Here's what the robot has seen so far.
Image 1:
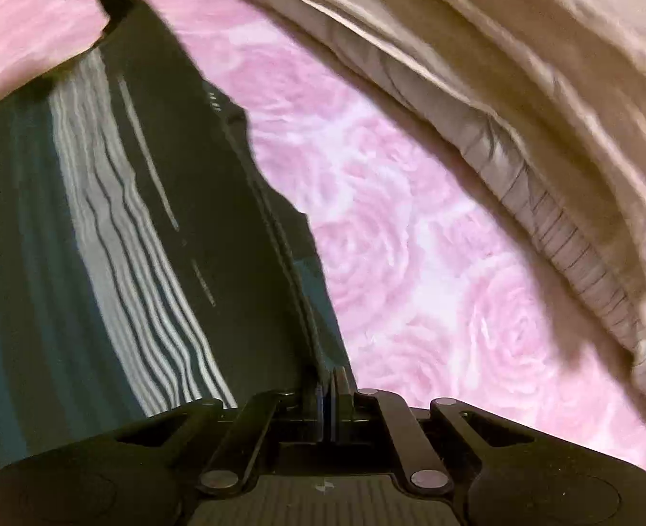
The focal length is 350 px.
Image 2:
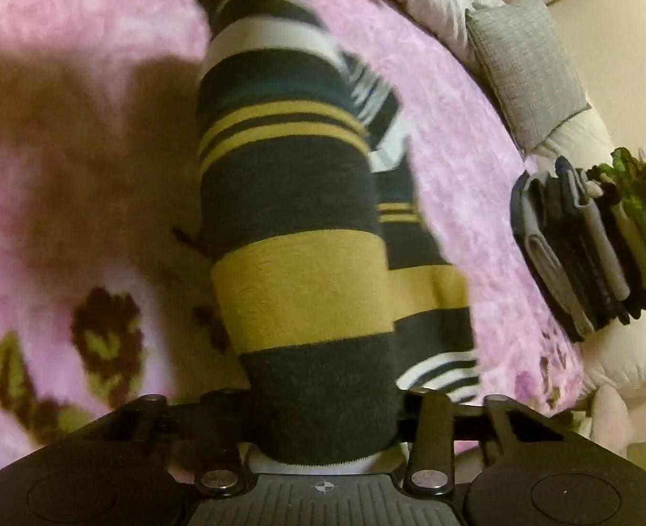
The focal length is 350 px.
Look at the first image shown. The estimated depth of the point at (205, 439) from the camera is 0.067 m.
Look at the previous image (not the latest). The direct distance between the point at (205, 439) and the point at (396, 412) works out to 0.046 m.
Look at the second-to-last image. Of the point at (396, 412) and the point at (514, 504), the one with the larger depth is the point at (396, 412).
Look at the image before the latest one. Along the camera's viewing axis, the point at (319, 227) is 0.215 m out.
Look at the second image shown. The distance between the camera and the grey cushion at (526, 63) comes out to 0.650 m.
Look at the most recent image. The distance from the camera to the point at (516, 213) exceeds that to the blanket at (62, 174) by 0.378 m.
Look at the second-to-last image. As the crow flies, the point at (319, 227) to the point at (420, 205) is 0.073 m.
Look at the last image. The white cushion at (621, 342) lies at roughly 0.624 m from the camera.
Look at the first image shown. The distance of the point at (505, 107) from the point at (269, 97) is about 0.173 m.
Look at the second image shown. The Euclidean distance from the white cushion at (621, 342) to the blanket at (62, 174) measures 1.046 m.
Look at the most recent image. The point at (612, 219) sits 0.433 m from the camera.
